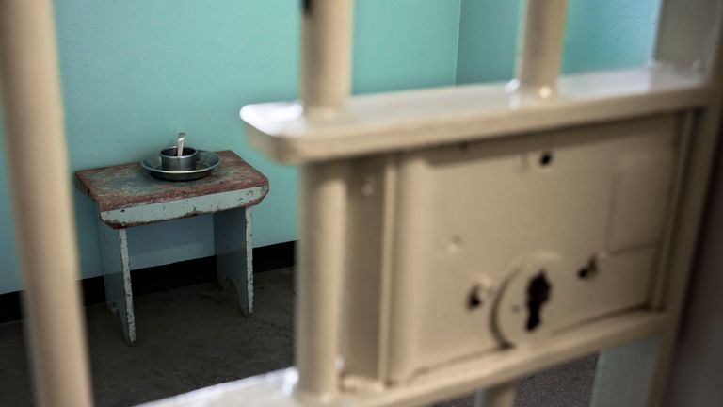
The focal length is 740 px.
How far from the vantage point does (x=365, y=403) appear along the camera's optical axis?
0.49m

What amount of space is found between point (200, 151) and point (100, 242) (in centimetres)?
49

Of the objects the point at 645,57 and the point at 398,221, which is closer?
the point at 398,221

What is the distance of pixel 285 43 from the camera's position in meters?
2.84

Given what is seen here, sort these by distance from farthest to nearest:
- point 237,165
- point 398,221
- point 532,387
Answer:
1. point 237,165
2. point 532,387
3. point 398,221

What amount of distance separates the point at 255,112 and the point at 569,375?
212 centimetres

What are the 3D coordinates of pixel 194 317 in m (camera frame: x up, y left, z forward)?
(-0.41, 0.60, 2.68)

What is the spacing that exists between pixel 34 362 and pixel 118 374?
6.87 ft

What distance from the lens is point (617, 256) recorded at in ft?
1.93

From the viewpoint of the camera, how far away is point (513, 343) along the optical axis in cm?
55

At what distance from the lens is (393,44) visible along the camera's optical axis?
3.06 m

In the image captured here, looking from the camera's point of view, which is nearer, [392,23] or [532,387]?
[532,387]

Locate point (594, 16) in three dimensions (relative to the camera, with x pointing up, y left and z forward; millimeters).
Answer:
(623, -777, 2469)

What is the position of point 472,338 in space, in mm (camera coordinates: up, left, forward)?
(-97, -80, 533)

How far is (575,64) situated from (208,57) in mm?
1314

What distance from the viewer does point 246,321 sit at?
8.77 ft

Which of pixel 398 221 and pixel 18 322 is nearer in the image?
pixel 398 221

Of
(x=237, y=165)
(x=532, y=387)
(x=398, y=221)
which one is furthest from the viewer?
(x=237, y=165)

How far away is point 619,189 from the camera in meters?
0.56

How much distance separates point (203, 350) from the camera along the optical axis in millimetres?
2488

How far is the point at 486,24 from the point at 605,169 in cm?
261

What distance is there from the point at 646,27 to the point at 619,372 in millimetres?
1884

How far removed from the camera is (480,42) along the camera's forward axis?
309cm
